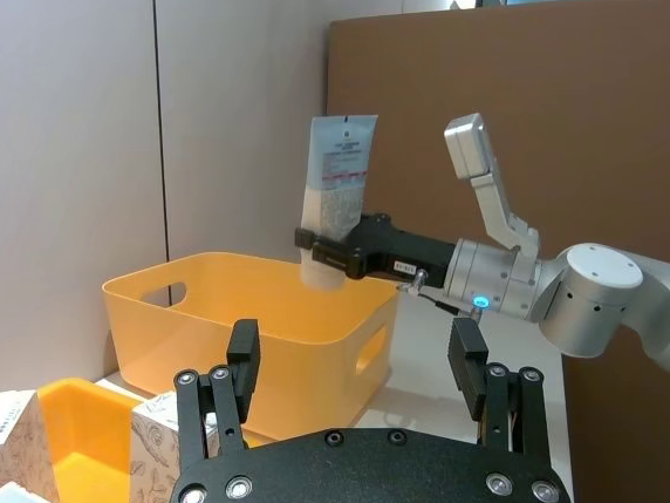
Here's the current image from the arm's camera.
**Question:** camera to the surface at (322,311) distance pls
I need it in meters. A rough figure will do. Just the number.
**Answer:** 0.60

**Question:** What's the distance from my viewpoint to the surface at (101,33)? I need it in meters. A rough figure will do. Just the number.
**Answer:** 0.48

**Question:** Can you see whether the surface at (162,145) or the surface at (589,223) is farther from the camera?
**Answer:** surface at (589,223)

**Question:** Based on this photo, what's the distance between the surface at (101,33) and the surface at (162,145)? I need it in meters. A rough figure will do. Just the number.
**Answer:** 0.14

